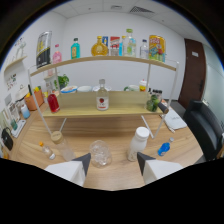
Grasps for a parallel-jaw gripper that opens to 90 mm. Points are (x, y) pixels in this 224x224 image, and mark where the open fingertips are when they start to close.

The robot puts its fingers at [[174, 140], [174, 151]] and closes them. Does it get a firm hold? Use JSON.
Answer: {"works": false, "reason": "misses"}

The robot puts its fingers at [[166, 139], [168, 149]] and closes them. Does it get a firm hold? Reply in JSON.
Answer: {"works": true}

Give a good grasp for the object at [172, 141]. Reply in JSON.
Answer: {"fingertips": [[164, 141], [171, 147]]}

